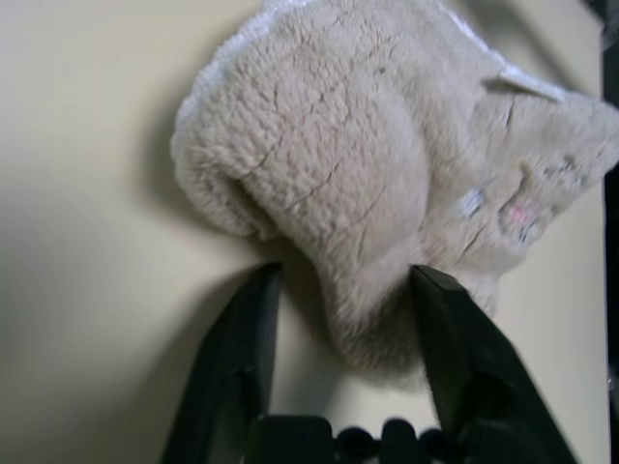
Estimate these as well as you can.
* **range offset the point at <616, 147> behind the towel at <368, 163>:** 4.6 centimeters
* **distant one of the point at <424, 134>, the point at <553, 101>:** the point at <553, 101>
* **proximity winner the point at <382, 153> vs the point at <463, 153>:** the point at <382, 153>
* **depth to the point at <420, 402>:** 12.5 centimeters
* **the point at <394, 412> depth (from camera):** 12.2 centimeters
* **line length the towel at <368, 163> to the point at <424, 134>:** 2.9 centimeters
